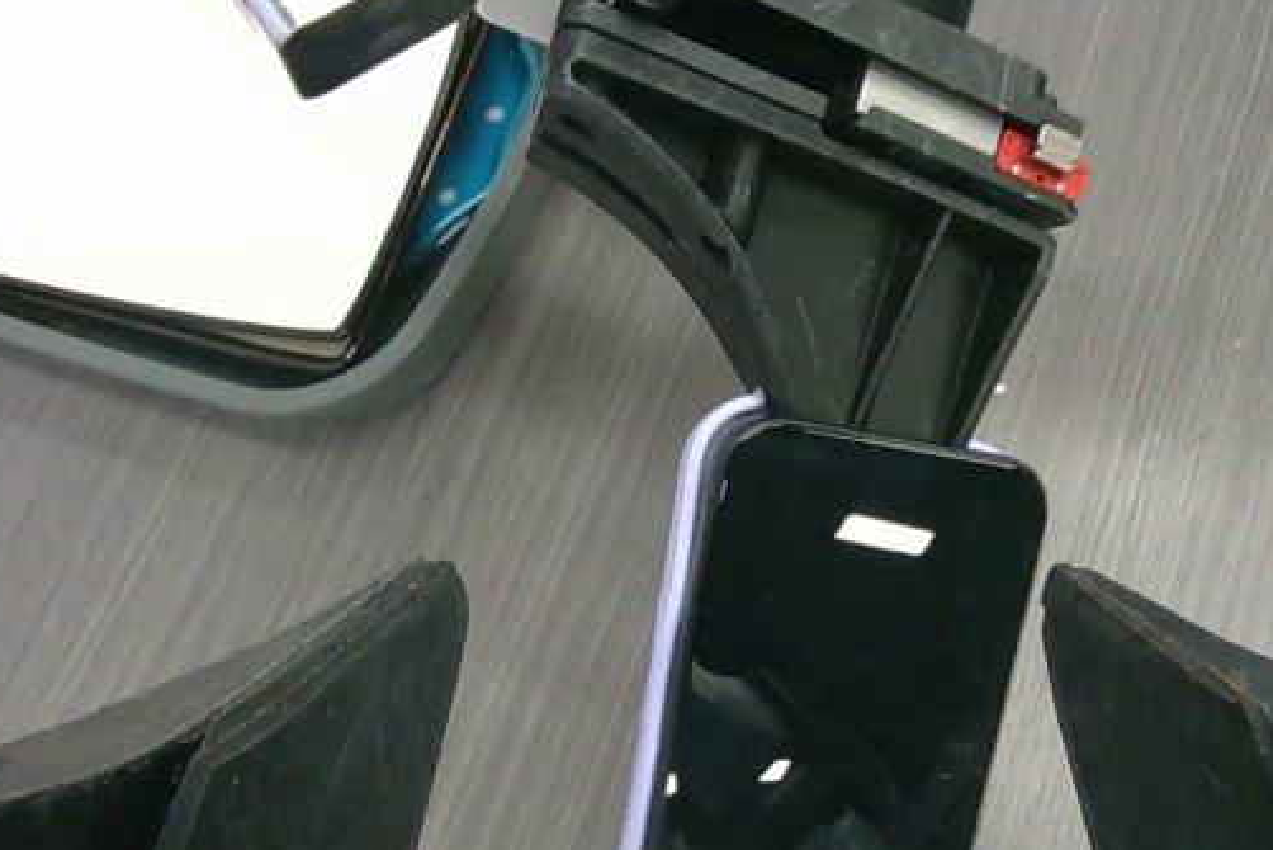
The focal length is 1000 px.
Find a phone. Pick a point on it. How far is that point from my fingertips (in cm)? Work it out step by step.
Where the fingertips would meet: at (753, 587), depth ≈ 14.9 cm
Phone: at (850, 572), depth ≈ 19.0 cm
Forward = object depth - fingertip depth = 19.0 - 14.9 = 4.1 cm
Right of the fingertips ≈ 1.8 cm
Down from the fingertips ≈ 0.2 cm
Distance = √(forward² + right² + down²) = √(4.1² + 1.8² + 0.2²) = 4.5 cm
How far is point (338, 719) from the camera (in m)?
0.105
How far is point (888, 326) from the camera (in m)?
0.193
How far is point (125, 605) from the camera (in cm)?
39.1
